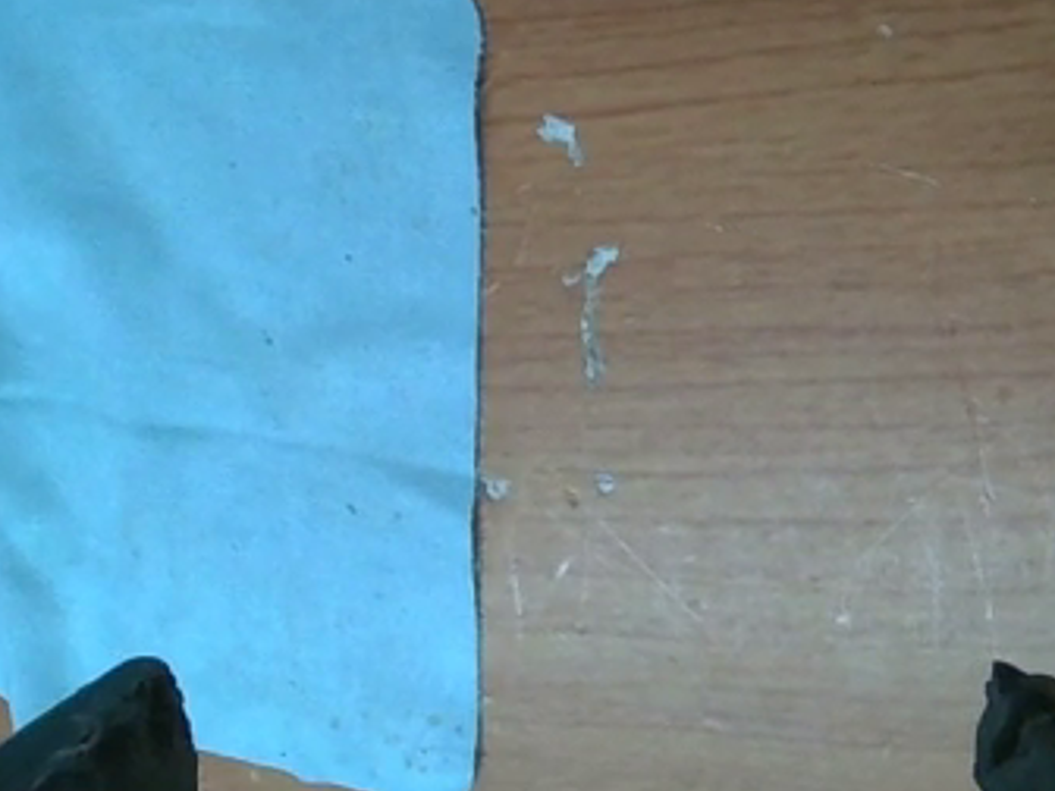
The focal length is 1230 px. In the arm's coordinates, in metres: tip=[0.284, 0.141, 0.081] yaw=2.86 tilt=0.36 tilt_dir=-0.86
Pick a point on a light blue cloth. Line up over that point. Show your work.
Light blue cloth: pixel (105, 224)
Where the gripper would land: (762, 397)
Error right in the picture ≈ -0.099 m
Error up in the picture ≈ 0.018 m
Picture right, in the arm's axes = (cos(yaw), sin(yaw)) = (cos(2.86), sin(2.86)) = (-0.961, 0.278)
Picture up, in the arm's axes = (-sin(yaw), cos(yaw)) = (-0.278, -0.961)
Move = error right × picture right + error up × picture up = -0.099 × (-0.961, 0.278) + 0.018 × (-0.278, -0.961) = (0.090, -0.045) m
Target = tip + move = (0.284, 0.141) + (0.090, -0.045) = (0.374, 0.096) m
Distance to move = √(0.090² + (-0.045)²) = 0.101 m
Lined up before the move (within 0.02 m)? 0.101 ≥ 0.02, so no
